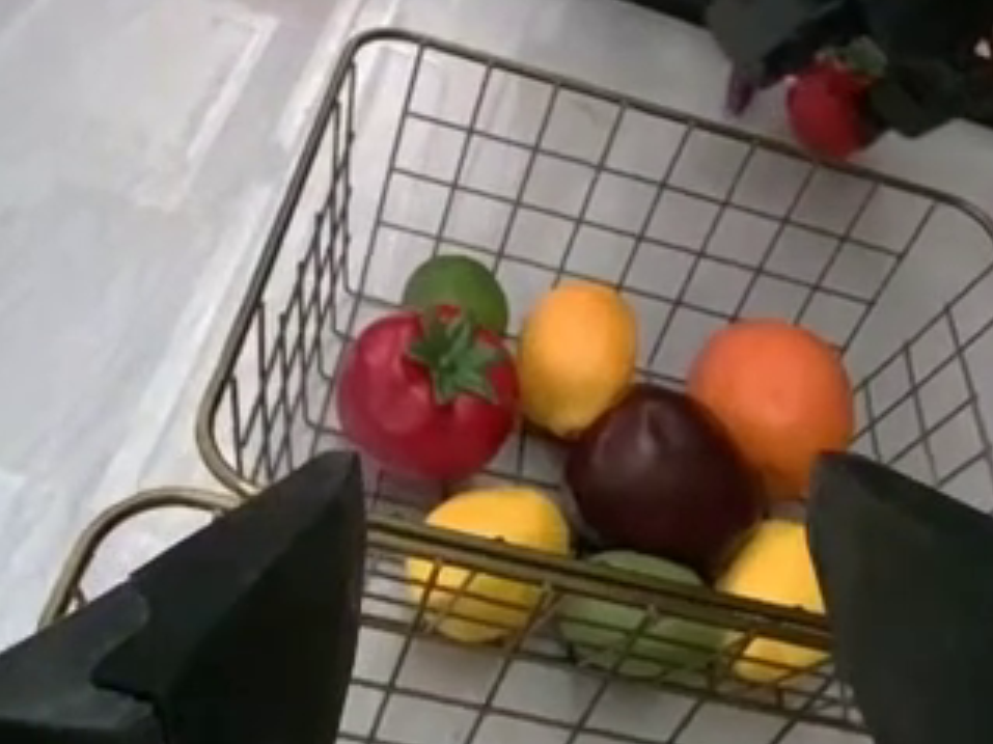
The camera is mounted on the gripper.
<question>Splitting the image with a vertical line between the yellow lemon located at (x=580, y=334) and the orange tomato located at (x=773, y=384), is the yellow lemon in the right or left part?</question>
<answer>left</answer>
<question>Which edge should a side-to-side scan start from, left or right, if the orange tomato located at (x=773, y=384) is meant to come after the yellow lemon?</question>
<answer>left</answer>
